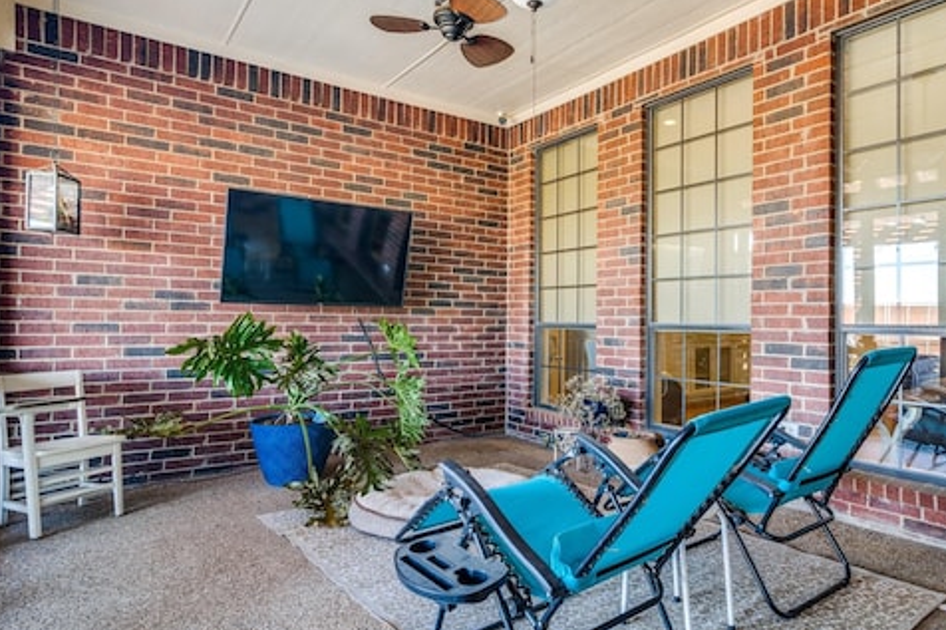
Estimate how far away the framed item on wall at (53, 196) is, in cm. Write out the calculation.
Endpoints: (53, 166), (53, 233)
Physical size: about 36.7 cm
Size in the image = 233 - 166 = 67 px
Focal length: about 620 px
Distance = focal length * physical size / size in the image = 620 * 36.7 / 67 = 339.6 cm
